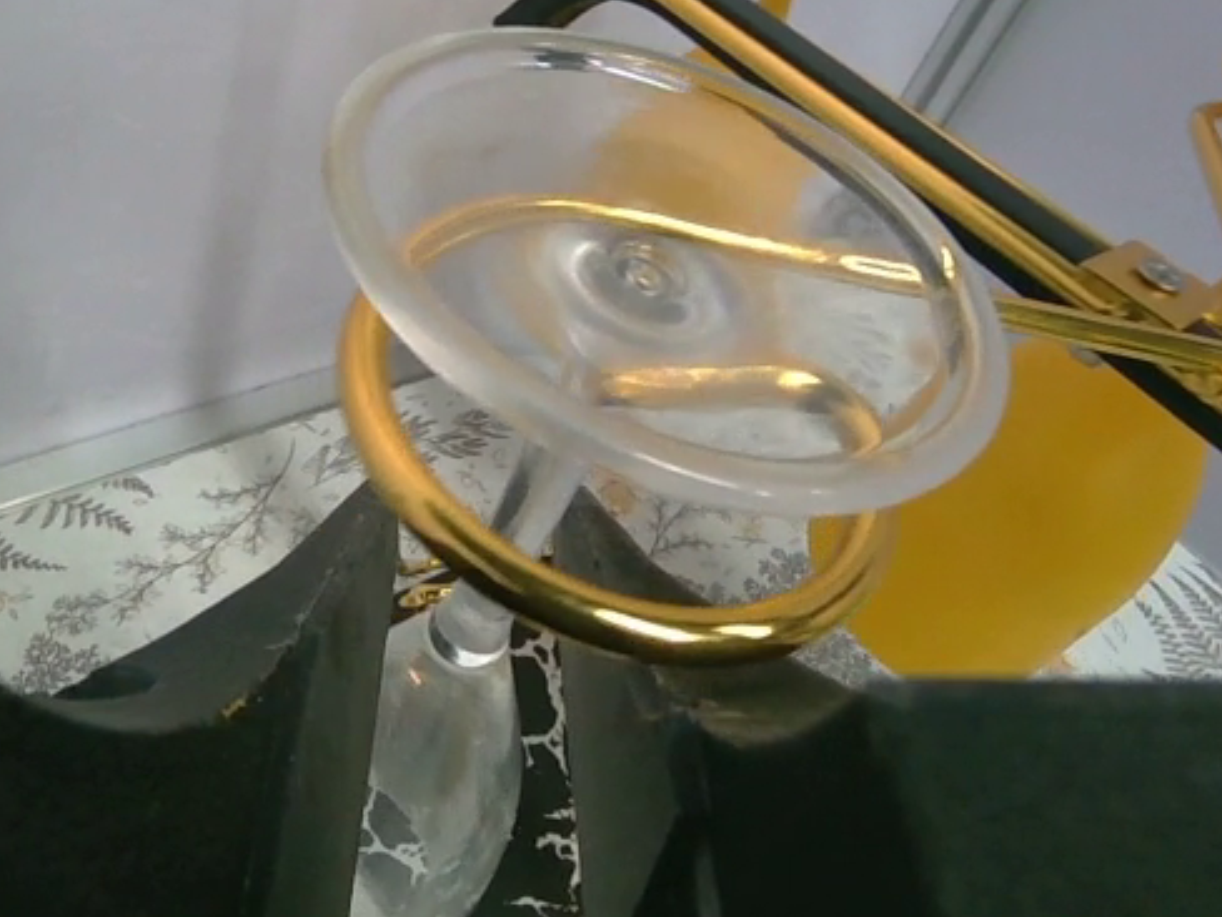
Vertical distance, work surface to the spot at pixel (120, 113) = 6.0 inches
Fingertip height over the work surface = 9.0 inches
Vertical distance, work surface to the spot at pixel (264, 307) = 1.7 inches
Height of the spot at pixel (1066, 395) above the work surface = 8.3 inches
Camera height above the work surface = 13.6 inches
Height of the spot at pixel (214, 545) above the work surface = 0.0 inches
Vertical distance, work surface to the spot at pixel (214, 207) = 4.2 inches
